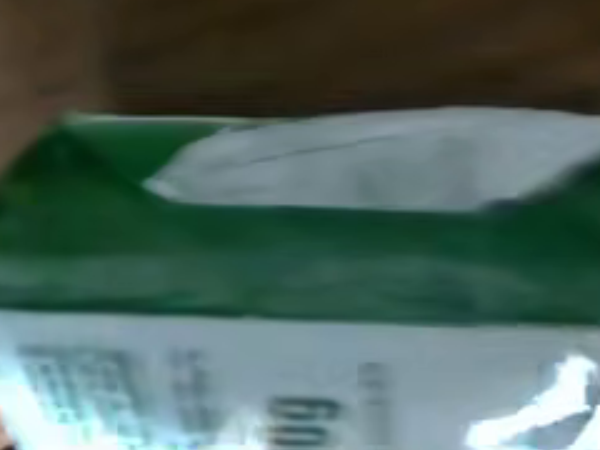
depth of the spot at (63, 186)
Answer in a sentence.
Relative to the camera, the spot at (63, 186) sits at a depth of 6.4 centimetres.

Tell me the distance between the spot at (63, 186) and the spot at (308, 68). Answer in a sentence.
The estimated distance from the spot at (308, 68) to the spot at (63, 186) is 2.3 centimetres.

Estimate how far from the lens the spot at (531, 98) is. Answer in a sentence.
Judging by eye, the spot at (531, 98) is 7.0 centimetres from the camera.

